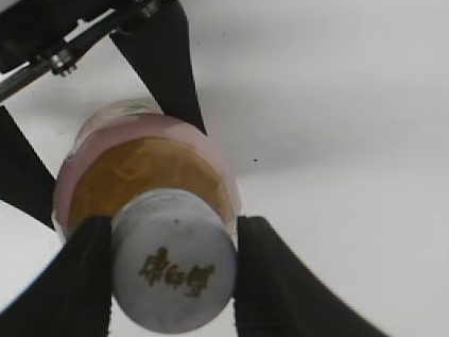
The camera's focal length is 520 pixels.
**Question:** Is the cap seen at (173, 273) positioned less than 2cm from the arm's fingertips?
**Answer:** yes

